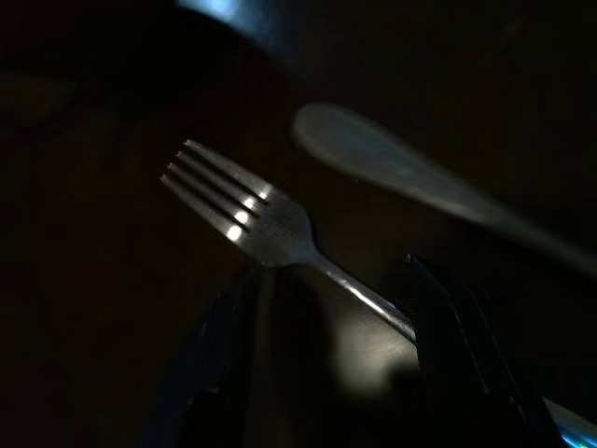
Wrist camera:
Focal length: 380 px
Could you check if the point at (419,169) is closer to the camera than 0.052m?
no

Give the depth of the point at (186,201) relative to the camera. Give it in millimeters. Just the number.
136

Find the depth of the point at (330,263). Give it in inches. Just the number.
4.5

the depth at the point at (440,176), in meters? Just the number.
0.110

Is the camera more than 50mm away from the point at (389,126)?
yes

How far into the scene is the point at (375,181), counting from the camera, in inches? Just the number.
4.6

